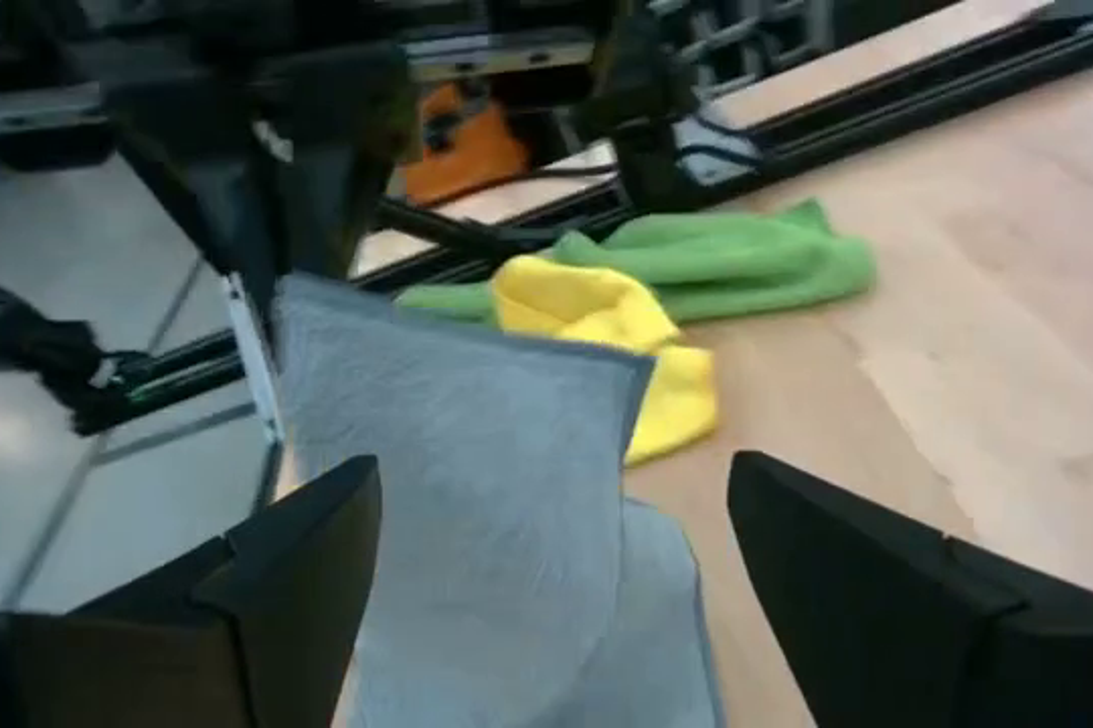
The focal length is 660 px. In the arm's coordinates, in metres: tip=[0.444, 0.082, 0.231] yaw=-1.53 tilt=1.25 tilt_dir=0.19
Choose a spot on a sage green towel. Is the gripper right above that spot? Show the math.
Sage green towel: at (727, 263)
Spot straight below the gripper: below the picture
Gap right in the picture ≈ 0.079 m
Gap up in the picture ≈ 0.316 m
Picture right, in the arm's axes = (cos(yaw), sin(yaw)) = (cos(-1.53), sin(-1.53)) = (0.041, -0.999)
Picture up, in the arm's axes = (-sin(yaw), cos(yaw)) = (0.999, 0.041)
Move = gap right × picture right + gap up × picture up = 0.079 × (0.041, -0.999) + 0.316 × (0.999, 0.041) = (0.319, -0.066) m
New position = tip + move = (0.444, 0.082) + (0.319, -0.066) = (0.763, 0.016) m
Distance to move = √(0.319² + (-0.066)²) = 0.326 m
Lined up (within 0.02 m)? 0.326 ≥ 0.02, so no
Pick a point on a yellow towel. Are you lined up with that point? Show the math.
Yellow towel: at (575, 304)
Spot straight below the gripper: below the picture
Gap right in the picture ≈ -0.027 m
Gap up in the picture ≈ 0.305 m
Picture right, in the arm's axes = (cos(yaw), sin(yaw)) = (cos(-1.53), sin(-1.53)) = (0.041, -0.999)
Picture up, in the arm's axes = (-sin(yaw), cos(yaw)) = (0.999, 0.041)
Move = gap right × picture right + gap up × picture up = -0.027 × (0.041, -0.999) + 0.305 × (0.999, 0.041) = (0.304, 0.039) m
New position = tip + move = (0.444, 0.082) + (0.304, 0.039) = (0.748, 0.121) m
Distance to move = √(0.304² + 0.039²) = 0.306 m
Lined up (within 0.02 m)? 0.306 ≥ 0.02, so no
